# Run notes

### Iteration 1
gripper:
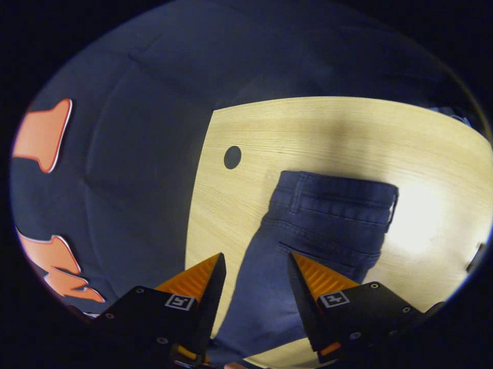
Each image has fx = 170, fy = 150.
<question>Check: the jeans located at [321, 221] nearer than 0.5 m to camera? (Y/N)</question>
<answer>Y</answer>
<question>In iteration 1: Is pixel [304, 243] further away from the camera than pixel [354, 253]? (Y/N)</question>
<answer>Y</answer>
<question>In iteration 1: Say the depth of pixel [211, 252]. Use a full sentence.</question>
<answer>The distance between the lens and pixel [211, 252] is 0.404 m.</answer>

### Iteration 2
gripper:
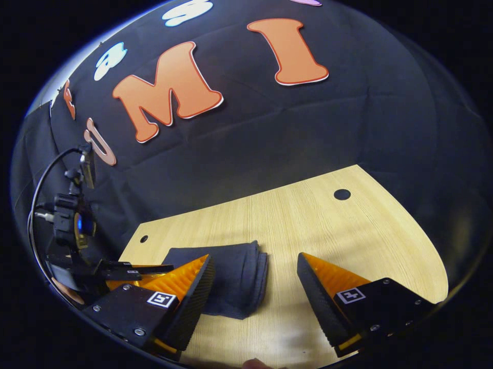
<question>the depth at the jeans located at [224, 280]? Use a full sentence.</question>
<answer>Measured from the camera, the jeans located at [224, 280] are 0.314 m away.</answer>
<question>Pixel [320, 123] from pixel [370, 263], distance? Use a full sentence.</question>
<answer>The straight-line distance between pixel [320, 123] and pixel [370, 263] is 0.469 m.</answer>
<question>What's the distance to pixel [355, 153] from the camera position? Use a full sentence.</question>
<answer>Looking through the camera, pixel [355, 153] is about 0.525 m away.</answer>
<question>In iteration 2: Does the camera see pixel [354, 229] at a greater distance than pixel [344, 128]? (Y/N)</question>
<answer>N</answer>
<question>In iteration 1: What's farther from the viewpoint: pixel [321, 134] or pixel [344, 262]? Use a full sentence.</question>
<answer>Of pixel [321, 134] and pixel [344, 262], the one farther from the camera is pixel [321, 134].</answer>
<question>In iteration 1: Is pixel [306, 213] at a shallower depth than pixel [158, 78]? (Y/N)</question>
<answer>Y</answer>
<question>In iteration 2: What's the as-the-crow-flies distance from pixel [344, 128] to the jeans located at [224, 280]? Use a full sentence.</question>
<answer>The estimated distance from the jeans located at [224, 280] to pixel [344, 128] is 0.620 m.</answer>
